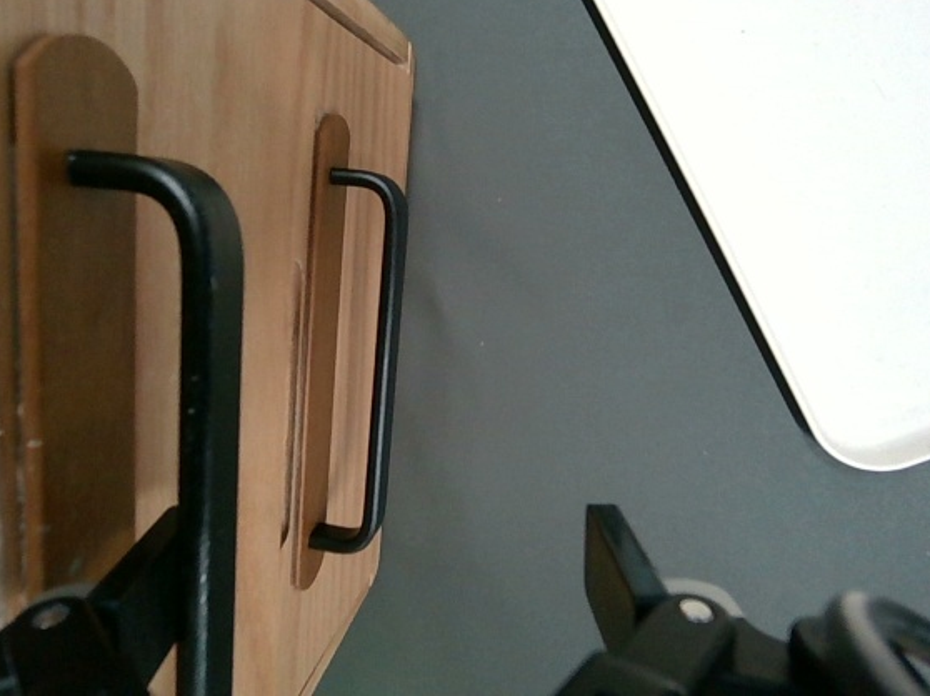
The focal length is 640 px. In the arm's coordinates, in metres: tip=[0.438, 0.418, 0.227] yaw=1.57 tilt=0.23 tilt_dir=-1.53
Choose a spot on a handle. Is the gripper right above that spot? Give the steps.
Handle: pixel (334, 538)
Going straight down, the gripper lands at: (506, 327)
Error right in the image ≈ -0.062 m
Error up in the image ≈ -0.071 m
Image right, in the arm's axes = (cos(yaw), sin(yaw)) = (cos(1.57), sin(1.57)) = (0.001, 1.000)
Image up, in the arm's axes = (-sin(yaw), cos(yaw)) = (-1.000, 0.001)
Move = error right * image right + error up * image up = -0.062 * (0.001, 1.000) + (-0.071) * (-1.000, 0.001) = (0.071, -0.062) m
Target = tip + move = (0.438, 0.418) + (0.071, -0.062) = (0.509, 0.356) m
Length of the move = sqrt(0.071^2 + (-0.062)^2) = 0.094 m
Lined up (within 0.02 m)? 0.094 >= 0.02, so no
